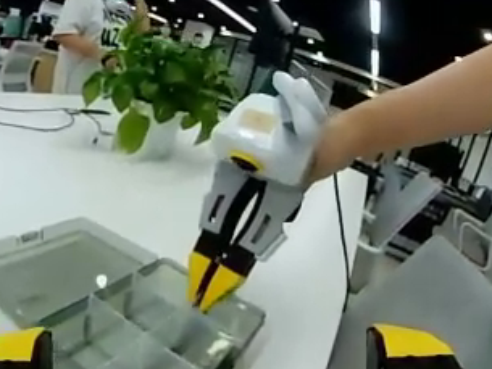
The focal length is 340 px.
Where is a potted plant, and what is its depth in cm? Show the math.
Pixel: (168, 87)
Edge pixels: (121, 147), (193, 45)
Size in the image = sqrt((193 - 121)**2 + (147 - 45)**2) = 125 px
True size ~ 27.0 cm
Depth = focal length * true size / size in the image = 340 * 27.0 / 125 = 73.4 cm
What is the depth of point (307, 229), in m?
0.650
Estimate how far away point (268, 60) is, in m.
2.073
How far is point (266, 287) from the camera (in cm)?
41.0
